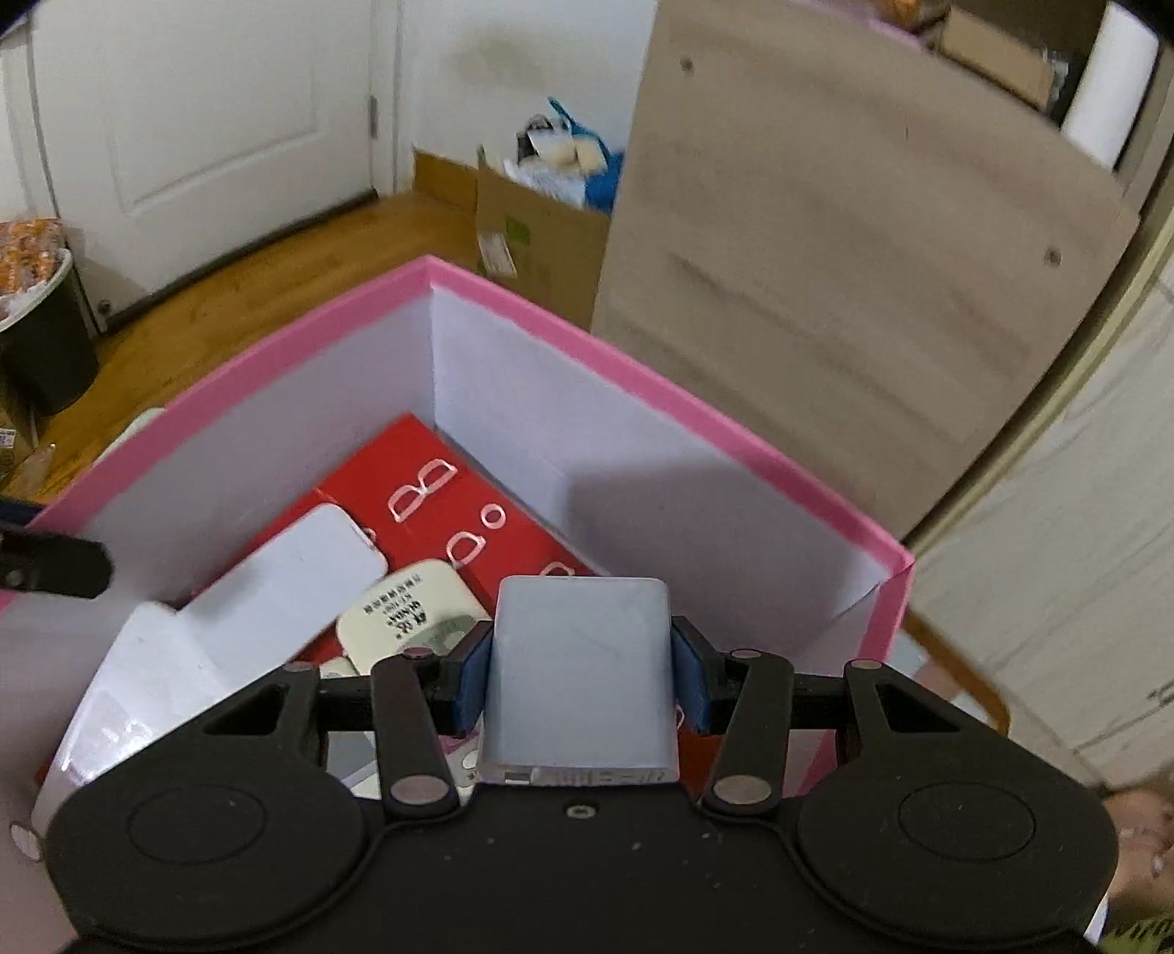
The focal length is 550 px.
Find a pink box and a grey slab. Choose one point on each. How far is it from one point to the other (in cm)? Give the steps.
Pink box: at (734, 439), depth ≈ 16.1 cm
Grey slab: at (579, 674), depth ≈ 11.6 cm
Gap across the image ≈ 7.5 cm
Depth gap = 16.1 − 11.6 = 4.5 cm
Straight-line distance = √(gap across the image² + depth gap²) = √(7.5² + 4.5²) = 8.7 cm
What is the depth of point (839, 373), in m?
0.470
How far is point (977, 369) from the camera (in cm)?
36.5
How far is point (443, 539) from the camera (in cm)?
21.9
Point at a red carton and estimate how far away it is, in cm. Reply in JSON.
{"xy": [412, 470], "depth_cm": 22.8}
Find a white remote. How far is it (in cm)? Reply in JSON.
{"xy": [287, 579], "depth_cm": 18.0}
